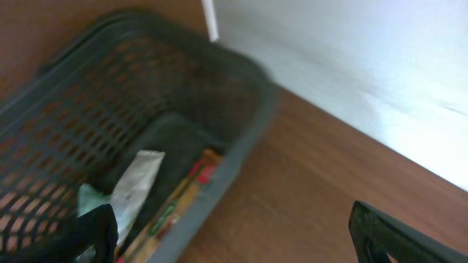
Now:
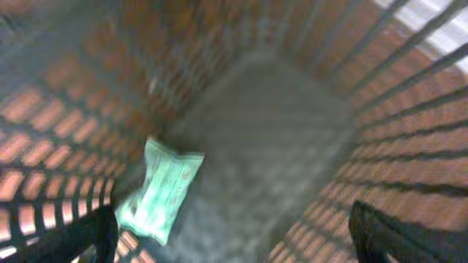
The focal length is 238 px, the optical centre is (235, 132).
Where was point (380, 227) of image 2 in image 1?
on the gripper
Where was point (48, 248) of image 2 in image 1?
on the gripper
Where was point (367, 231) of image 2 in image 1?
on the gripper
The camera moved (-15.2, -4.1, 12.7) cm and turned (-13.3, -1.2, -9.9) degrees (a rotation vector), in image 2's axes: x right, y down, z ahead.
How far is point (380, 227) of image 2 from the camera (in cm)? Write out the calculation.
Same point in image 1: it moves with the camera, so can't triangulate
Depth ≈ 7.4 cm
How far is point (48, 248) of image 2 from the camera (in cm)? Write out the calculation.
Same point in image 1: it moves with the camera, so can't triangulate
Depth ≈ 6.5 cm
